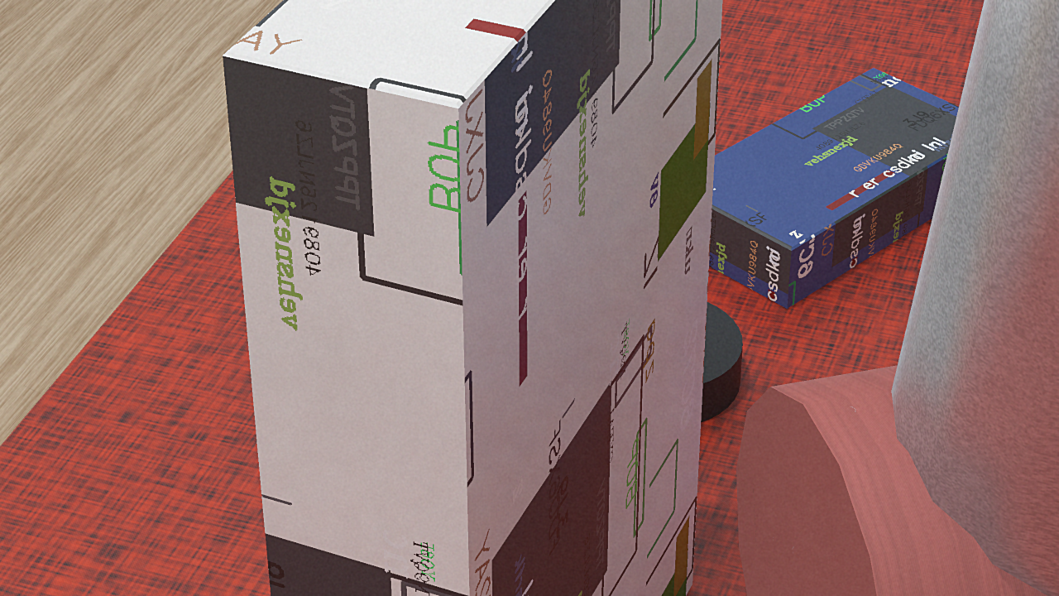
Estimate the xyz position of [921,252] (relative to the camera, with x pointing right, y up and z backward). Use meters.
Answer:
(0.166, 0.019, -0.993)

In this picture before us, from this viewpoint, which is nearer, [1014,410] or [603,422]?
[1014,410]

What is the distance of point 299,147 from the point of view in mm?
542

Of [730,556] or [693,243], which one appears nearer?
[693,243]

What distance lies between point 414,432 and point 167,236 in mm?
1986

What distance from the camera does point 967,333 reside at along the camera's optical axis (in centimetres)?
47.7

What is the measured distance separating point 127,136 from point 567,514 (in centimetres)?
209.9

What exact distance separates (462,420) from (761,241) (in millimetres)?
403

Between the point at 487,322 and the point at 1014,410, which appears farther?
the point at 487,322

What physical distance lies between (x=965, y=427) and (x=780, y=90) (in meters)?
0.625

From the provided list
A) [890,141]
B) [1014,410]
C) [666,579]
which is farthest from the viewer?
[890,141]

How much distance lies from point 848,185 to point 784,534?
17.26 inches

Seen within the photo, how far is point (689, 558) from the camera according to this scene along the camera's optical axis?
0.811 meters

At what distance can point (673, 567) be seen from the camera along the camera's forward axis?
79.2 centimetres

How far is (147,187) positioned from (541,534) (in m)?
2.016

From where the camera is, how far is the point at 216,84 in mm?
2793

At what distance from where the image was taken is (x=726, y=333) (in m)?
0.914

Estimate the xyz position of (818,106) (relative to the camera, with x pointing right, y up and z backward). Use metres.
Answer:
(0.127, 0.084, -1.032)

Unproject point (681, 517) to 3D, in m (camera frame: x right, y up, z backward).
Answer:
(0.051, -0.074, -0.787)

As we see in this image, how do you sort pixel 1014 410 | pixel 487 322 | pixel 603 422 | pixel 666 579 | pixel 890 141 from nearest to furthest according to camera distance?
pixel 1014 410
pixel 487 322
pixel 603 422
pixel 666 579
pixel 890 141

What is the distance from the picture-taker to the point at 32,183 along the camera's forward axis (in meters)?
2.615

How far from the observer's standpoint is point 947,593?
506 millimetres

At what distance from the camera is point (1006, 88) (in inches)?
17.27
